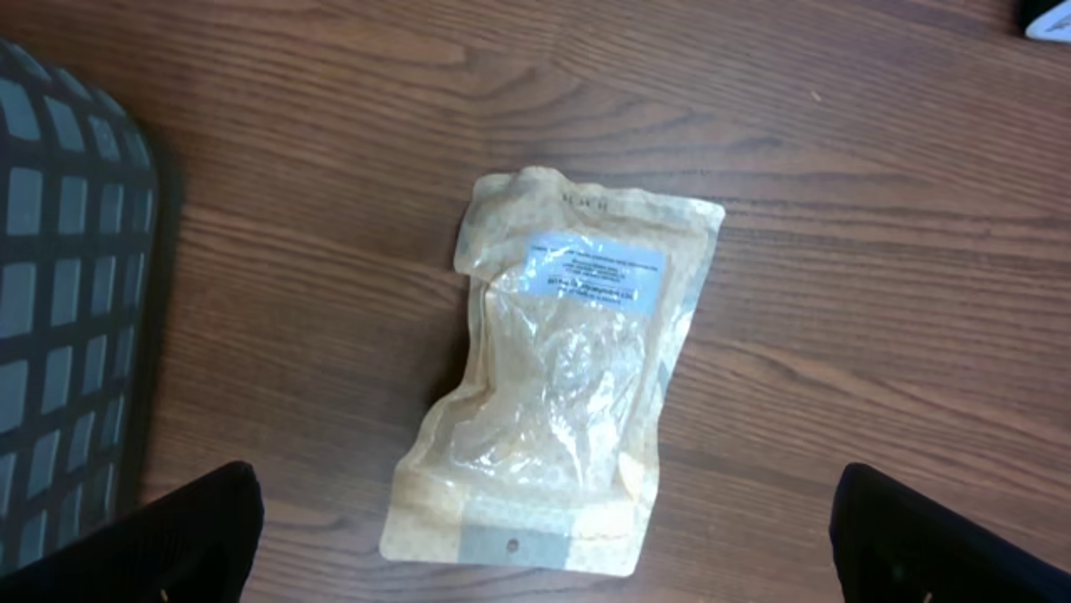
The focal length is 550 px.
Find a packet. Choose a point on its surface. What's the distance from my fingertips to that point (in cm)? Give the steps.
Where the fingertips would meet: at (533, 496), depth ≈ 9.5 cm
Packet: at (526, 474), depth ≈ 29.4 cm
Forward = object depth − fingertip depth = 29.4 − 9.5 = 19.9 cm
Right of the fingertips ≈ -0.6 cm
Down from the fingertips ≈ 5.9 cm
Straight-line distance = √(forward² + right² + down²) = √(19.9² + (-0.6)² + 5.9²) = 20.8 cm
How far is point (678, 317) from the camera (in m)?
0.315
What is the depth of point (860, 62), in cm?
30.8
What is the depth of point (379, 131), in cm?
30.7
